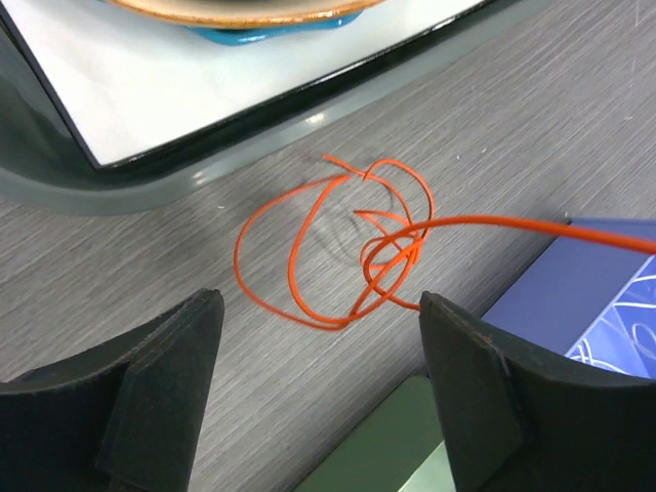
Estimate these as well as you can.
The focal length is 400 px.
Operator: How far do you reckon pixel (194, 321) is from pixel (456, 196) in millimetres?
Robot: ~200 millimetres
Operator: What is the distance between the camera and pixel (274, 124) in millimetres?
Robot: Somewhere near 164 millimetres.
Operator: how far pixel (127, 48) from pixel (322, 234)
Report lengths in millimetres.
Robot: ~128 millimetres
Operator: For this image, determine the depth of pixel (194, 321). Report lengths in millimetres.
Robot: Estimated at 115 millimetres.
